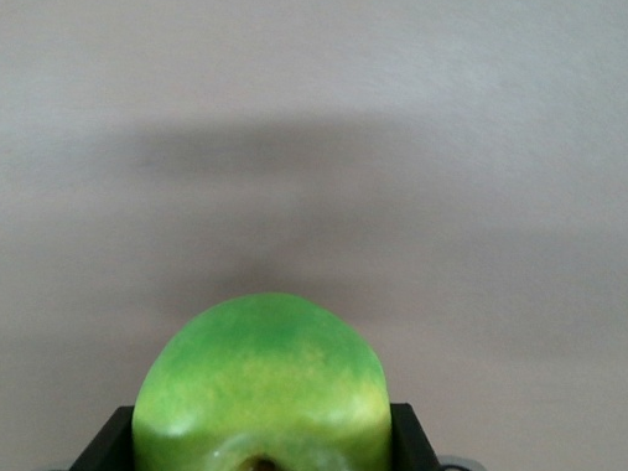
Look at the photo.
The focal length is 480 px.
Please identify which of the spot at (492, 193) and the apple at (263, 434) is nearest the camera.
the apple at (263, 434)

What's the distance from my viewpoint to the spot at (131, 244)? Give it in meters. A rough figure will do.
0.30 meters

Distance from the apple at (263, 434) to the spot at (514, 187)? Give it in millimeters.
208 millimeters

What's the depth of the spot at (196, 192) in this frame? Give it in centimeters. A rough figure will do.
29 centimeters

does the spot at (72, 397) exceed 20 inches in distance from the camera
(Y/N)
N

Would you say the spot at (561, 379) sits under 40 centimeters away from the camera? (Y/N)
Y

